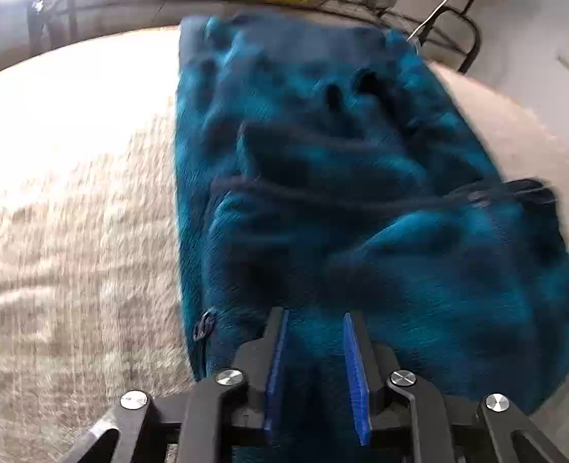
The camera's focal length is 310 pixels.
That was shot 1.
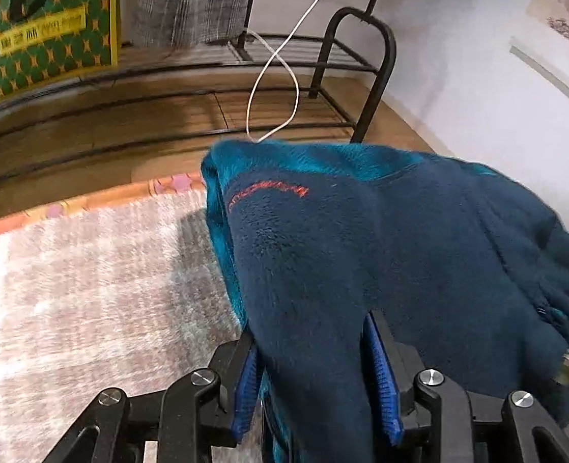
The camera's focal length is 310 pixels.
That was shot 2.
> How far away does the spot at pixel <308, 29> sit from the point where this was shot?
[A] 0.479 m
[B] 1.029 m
B
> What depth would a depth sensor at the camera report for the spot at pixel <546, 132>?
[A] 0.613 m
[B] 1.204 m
A
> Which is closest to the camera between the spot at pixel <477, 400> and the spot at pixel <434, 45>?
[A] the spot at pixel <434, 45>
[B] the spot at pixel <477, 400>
B
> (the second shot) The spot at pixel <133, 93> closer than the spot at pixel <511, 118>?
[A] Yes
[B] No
B
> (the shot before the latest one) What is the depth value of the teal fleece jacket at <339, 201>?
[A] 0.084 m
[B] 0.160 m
B
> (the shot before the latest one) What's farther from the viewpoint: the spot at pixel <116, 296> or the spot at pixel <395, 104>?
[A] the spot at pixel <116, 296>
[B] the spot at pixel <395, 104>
B
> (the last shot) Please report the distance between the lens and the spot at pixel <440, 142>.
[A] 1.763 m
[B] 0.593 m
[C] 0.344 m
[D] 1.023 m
D
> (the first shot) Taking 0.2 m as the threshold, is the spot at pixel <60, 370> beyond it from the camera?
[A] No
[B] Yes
A
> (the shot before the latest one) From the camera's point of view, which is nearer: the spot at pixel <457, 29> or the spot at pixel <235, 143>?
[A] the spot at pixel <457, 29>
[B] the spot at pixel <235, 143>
B
